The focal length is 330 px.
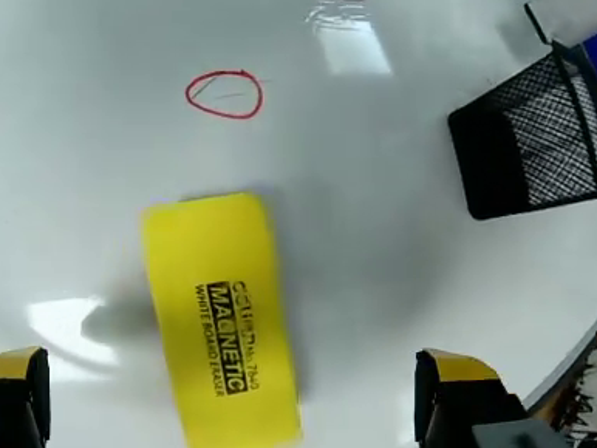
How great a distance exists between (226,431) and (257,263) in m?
0.07

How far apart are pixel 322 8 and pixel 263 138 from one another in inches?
4.14

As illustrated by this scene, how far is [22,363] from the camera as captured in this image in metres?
0.06

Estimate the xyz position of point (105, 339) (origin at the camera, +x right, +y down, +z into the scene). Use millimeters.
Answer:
(-85, 54, 123)

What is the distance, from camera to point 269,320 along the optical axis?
12.0cm

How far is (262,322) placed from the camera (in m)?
0.12

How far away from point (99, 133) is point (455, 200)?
0.20m

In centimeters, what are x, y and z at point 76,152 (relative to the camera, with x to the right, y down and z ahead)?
(-10.5, -3.5, 12.7)

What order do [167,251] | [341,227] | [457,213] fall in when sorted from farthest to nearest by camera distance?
[457,213]
[341,227]
[167,251]

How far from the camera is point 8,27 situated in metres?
0.12

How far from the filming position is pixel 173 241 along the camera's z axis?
4.45 inches

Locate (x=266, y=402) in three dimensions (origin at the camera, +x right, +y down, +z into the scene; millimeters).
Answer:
(-10, 71, 116)

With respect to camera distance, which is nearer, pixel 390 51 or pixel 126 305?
pixel 126 305

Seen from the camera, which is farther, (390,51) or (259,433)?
(390,51)

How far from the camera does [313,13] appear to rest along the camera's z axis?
17.4 cm

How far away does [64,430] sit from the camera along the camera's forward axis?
108 mm

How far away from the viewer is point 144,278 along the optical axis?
131 mm

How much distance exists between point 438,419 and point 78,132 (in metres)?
0.18

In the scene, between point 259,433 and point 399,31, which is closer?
point 259,433

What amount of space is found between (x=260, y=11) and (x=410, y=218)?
0.15 meters

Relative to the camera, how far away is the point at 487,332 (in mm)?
186

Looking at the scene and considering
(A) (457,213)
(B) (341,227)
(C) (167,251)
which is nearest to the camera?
(C) (167,251)
